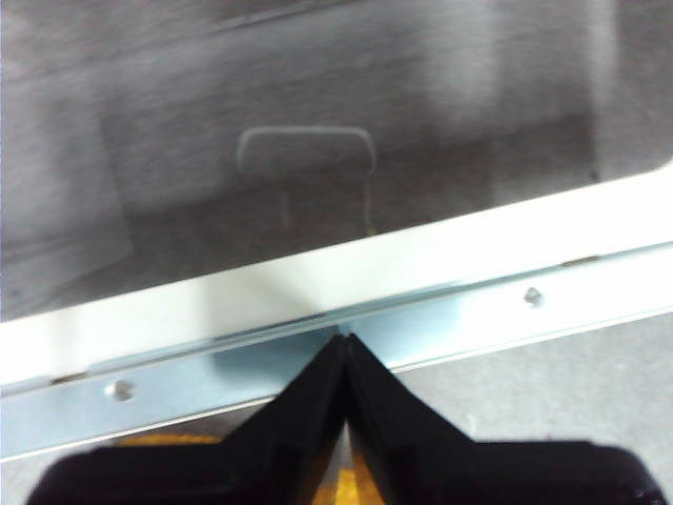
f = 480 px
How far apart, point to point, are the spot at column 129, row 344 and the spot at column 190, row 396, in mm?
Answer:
24 millimeters.
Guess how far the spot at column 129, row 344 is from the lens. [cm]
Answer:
14.4 centimeters.
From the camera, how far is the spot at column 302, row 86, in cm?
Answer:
17.2 centimeters.
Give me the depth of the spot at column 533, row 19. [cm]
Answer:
16.9 centimeters.
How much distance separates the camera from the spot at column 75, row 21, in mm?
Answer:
165 millimeters.
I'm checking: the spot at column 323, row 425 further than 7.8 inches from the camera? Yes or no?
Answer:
No.
